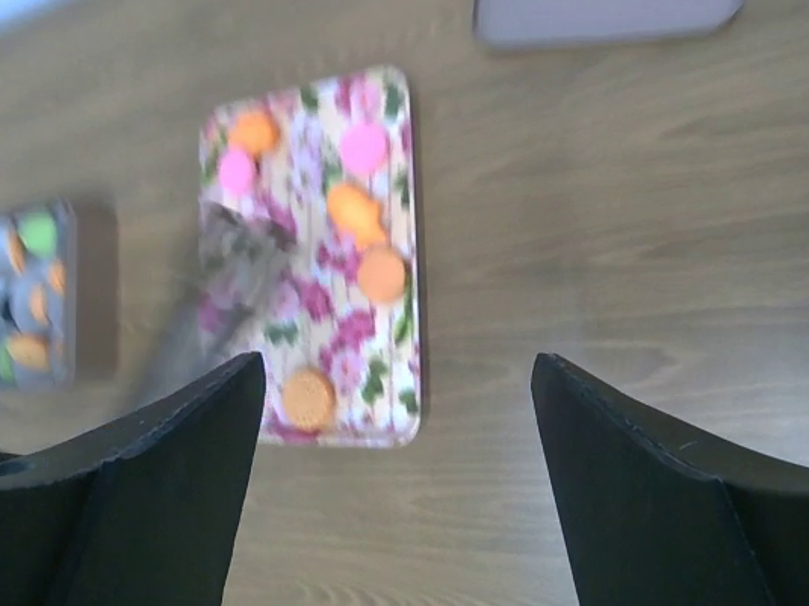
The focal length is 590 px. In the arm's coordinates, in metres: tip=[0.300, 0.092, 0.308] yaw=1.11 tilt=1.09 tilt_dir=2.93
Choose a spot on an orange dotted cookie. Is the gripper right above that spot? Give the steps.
Orange dotted cookie: at (309, 398)
Spot straight below the gripper: (583, 365)
Error right in the picture ≈ -0.220 m
Error up in the picture ≈ -0.024 m
Picture right, in the arm's axes = (cos(yaw), sin(yaw)) = (cos(1.11), sin(1.11)) = (0.445, 0.896)
Picture up, in the arm's axes = (-sin(yaw), cos(yaw)) = (-0.896, 0.445)
Move = error right · picture right + error up · picture up = -0.220 · (0.445, 0.896) + (-0.024) · (-0.896, 0.445) = (-0.076, -0.208) m
Target = tip + move = (0.300, 0.092) + (-0.076, -0.208) = (0.224, -0.116) m
Length of the move = √((-0.076)² + (-0.208)²) = 0.221 m
Lined up (within 0.02 m)? 0.221 ≥ 0.02, so no
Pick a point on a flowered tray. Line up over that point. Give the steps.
Flowered tray: at (322, 325)
Spot straight below the gripper: (583, 365)
Error right in the picture ≈ -0.212 m
Error up in the picture ≈ 0.036 m
Picture right, in the arm's axes = (cos(yaw), sin(yaw)) = (cos(1.11), sin(1.11)) = (0.445, 0.896)
Picture up, in the arm's axes = (-sin(yaw), cos(yaw)) = (-0.896, 0.445)
Move = error right · picture right + error up · picture up = -0.212 · (0.445, 0.896) + 0.036 · (-0.896, 0.445) = (-0.127, -0.174) m
Target = tip + move = (0.300, 0.092) + (-0.127, -0.174) = (0.173, -0.082) m
Length of the move = √((-0.127)² + (-0.174)²) = 0.215 m
Lined up before moving (within 0.02 m)? 0.215 ≥ 0.02, so no
